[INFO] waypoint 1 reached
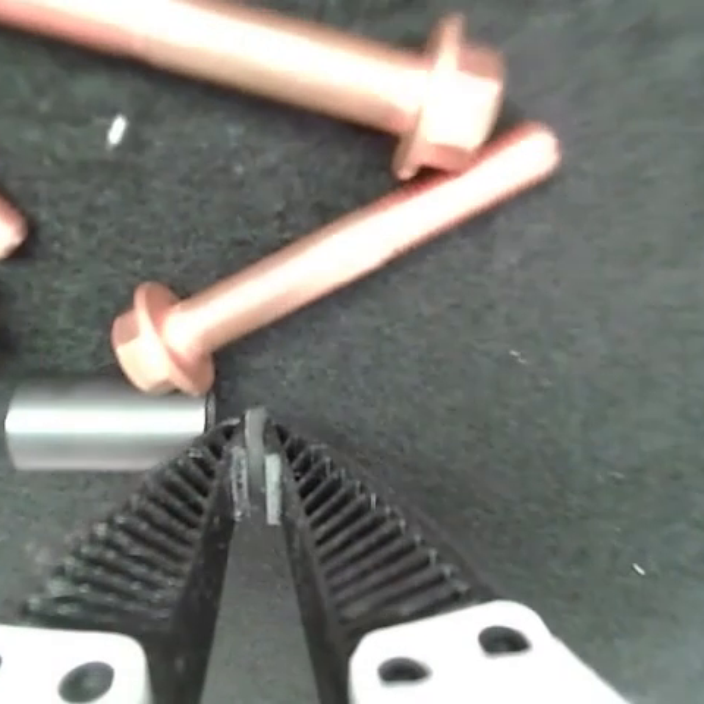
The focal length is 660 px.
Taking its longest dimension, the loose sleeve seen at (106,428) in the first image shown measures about 1.4 in.
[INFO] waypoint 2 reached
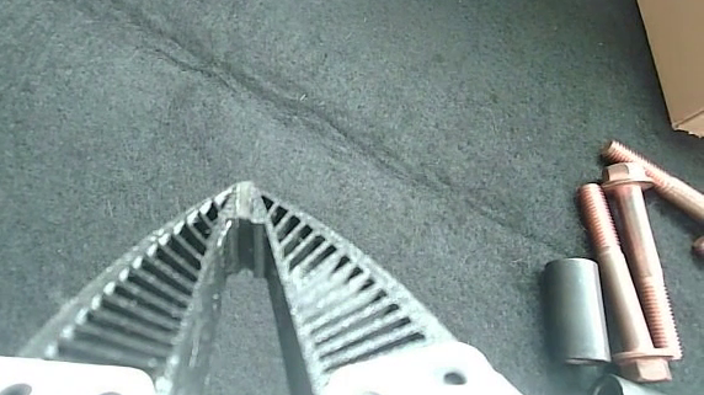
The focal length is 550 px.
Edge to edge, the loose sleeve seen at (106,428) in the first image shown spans 0.7 in.
